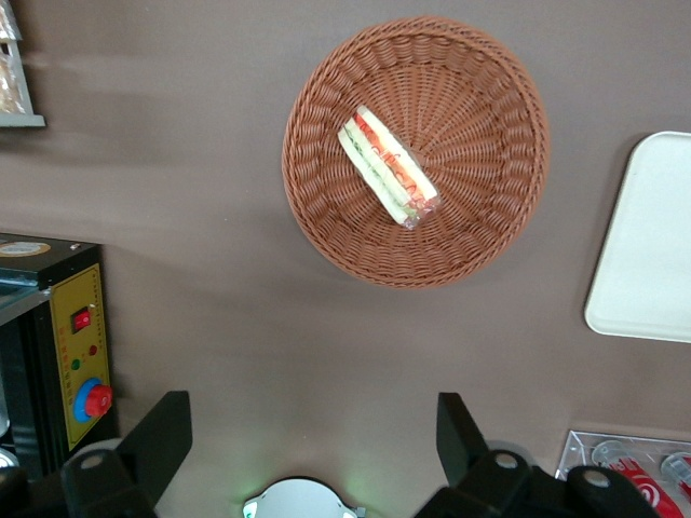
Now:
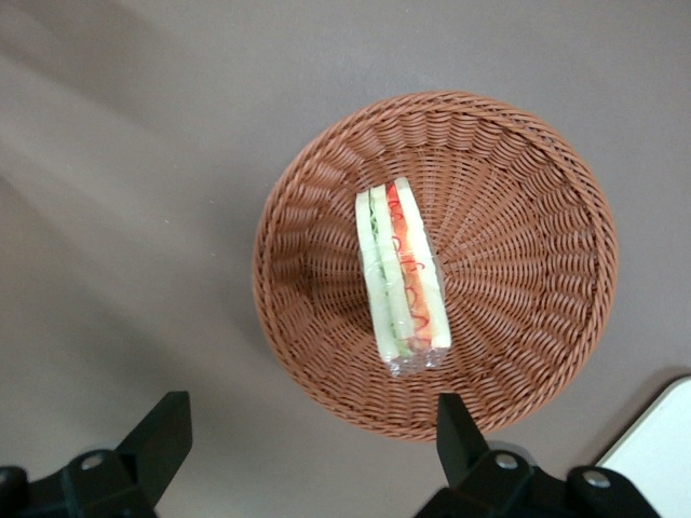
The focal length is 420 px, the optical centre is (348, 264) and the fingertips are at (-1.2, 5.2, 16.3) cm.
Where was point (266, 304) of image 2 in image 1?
[316, 236]
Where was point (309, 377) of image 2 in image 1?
[367, 270]
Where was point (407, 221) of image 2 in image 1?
[376, 132]
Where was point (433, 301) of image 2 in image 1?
[414, 172]
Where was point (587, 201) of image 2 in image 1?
[519, 84]
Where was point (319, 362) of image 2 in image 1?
[369, 258]
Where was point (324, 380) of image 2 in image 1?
[379, 268]
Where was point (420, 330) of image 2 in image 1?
[413, 194]
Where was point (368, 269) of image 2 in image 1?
[366, 175]
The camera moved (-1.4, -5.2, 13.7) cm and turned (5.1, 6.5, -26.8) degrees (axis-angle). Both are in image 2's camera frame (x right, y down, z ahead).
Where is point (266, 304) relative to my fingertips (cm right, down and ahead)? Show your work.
Same point in image 1: (316, 236)
Lens distortion: small
Without the rotation = (316, 236) rotated by (-5.1, -6.5, 26.8) degrees = (277, 249)
Parallax in y = 249 − 304 = -55 px
Pixels from centre = 249 − 264 = -15 px
Depth = (focal length × move down − pixels from centre × move ahead) ÷ parallax = (420 × (-5.2) − (-15) × 13.7) ÷ (-55) = (-2184 − (-205.5)) ÷ (-55) = -1978.5 ÷ (-55) = 36.0 cm
Right of the camera = (x − centre x) × depth ÷ focal length = (266 − 348) × 36.0 ÷ 420 = -7.0 cm
Down from the camera = (y − centre y) × depth ÷ focal length = (304 − 264) × 36.0 ÷ 420 = 3.4 cm
Offset = (right, down, depth) − fingertips = (-7.0, 3.4, 36.0) − (-1.2, 5.2, 16.3) = (-5.8, -1.8, 19.7) cm
If I closed now, would that point be between the fingertips? no
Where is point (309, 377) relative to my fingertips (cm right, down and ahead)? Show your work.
Same point in image 1: (367, 270)
Lens distortion: small
Without the rotation = (367, 270) rotated by (-5.1, -6.5, 26.8) degrees = (308, 303)
Parallax in y = 303 − 377 = -74 px
Pixels from centre = 303 − 264 = 39 px
Depth = (focal length × move down − pixels from centre × move ahead) ÷ parallax = (420 × (-5.2) − 39 × 13.7) ÷ (-74) = (-2184 − 534.3) ÷ (-74) = -2718.3 ÷ (-74) = 36.7 cm
Right of the camera = (x − centre x) × depth ÷ focal length = (309 − 348) × 36.7 ÷ 420 = -3.4 cm
Down from the camera = (y − centre y) × depth ÷ focal length = (377 − 264) × 36.7 ÷ 420 = 9.9 cm
Offset = (right, down, depth) − fingertips = (-3.4, 9.9, 36.7) − (-1.2, 5.2, 16.3) = (-2.2, 4.7, 20.4) cm
If I closed now, would that point be between the fingertips? no
